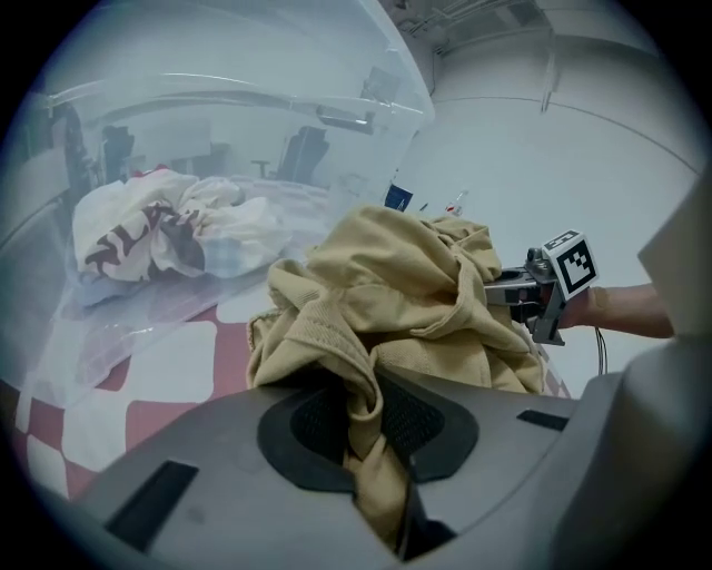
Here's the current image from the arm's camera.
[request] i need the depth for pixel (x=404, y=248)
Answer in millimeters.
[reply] About 121 mm
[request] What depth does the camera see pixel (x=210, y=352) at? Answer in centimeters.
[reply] About 12.0 cm
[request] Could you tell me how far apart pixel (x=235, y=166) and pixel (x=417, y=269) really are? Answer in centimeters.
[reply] About 56.7 cm
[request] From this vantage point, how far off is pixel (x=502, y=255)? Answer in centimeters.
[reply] About 109.9 cm
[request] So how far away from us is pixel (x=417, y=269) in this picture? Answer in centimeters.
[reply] About 12.1 cm
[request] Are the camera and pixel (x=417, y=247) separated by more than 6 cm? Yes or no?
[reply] Yes
